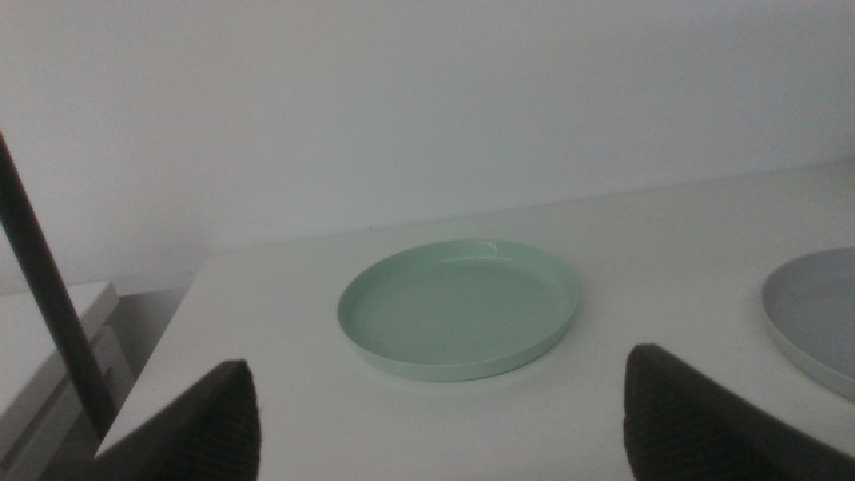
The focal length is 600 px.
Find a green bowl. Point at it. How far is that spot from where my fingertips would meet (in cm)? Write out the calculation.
Where the fingertips would meet: at (453, 388), depth ≈ 11.9 cm
Green bowl: at (461, 309), depth ≈ 46.6 cm
Ahead = object depth - fingertip depth = 46.6 - 11.9 = 34.7 cm
Right of the fingertips ≈ 1.8 cm
Down from the fingertips ≈ 2.2 cm
Straight-line distance = √(ahead² + right² + down²) = √(34.7² + 1.8² + 2.2²) = 34.8 cm
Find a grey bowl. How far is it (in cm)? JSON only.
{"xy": [814, 314], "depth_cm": 40.0}
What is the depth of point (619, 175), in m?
0.624
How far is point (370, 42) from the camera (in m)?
0.551
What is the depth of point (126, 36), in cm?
53.9
